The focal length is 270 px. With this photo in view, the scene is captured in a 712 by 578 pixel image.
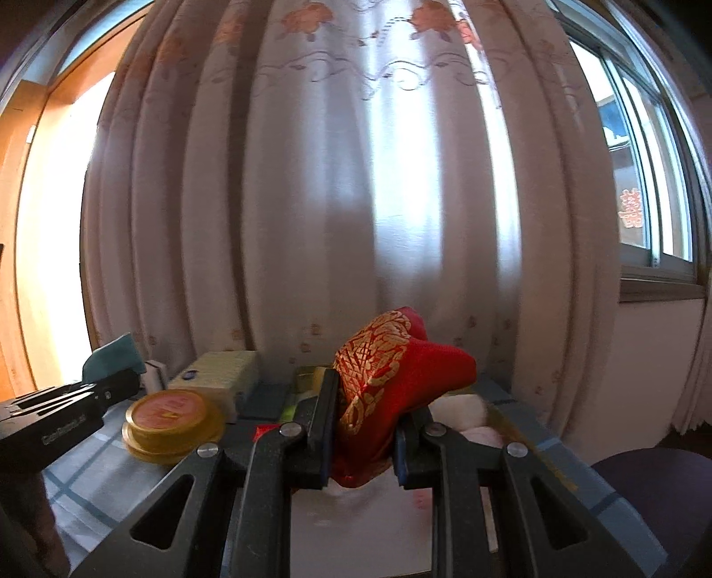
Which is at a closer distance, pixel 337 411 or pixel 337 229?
pixel 337 411

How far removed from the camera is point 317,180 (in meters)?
0.34

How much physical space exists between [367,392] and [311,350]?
33.9cm

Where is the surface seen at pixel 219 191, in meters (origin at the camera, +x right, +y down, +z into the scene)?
(-0.202, -0.167, 0.333)

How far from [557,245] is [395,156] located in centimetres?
25.7

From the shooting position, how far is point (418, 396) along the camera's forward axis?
8.6 centimetres

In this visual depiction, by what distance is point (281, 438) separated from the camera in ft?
0.24

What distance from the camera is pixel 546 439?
8.95 inches

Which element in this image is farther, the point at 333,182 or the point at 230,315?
the point at 230,315

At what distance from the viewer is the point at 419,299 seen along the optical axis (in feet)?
1.31

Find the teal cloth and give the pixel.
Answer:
[113, 360]

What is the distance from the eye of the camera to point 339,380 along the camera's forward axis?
106 millimetres

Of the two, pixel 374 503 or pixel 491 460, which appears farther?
pixel 374 503

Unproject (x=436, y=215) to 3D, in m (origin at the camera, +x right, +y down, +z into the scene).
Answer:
(0.111, -0.132, 0.369)

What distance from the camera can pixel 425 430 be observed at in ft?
0.26

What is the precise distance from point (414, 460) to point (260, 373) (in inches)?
15.21

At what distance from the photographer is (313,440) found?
2.87 inches

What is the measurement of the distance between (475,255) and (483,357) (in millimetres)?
175
